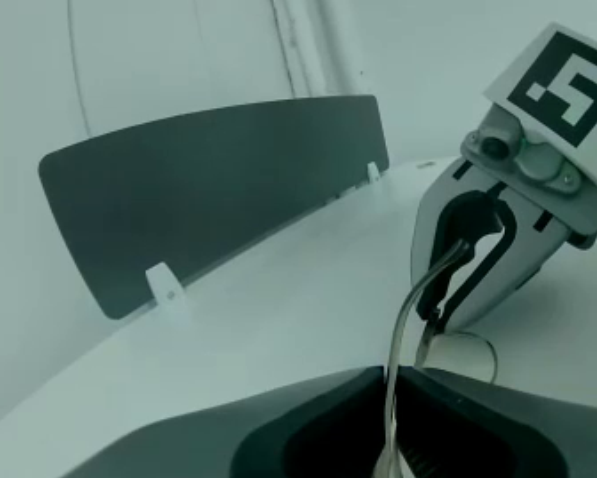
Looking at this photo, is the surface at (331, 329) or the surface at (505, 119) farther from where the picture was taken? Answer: surface at (331, 329)
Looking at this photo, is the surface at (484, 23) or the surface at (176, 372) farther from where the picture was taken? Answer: surface at (484, 23)
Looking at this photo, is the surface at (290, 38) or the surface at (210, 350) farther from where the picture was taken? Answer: surface at (290, 38)
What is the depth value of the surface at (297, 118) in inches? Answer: 23
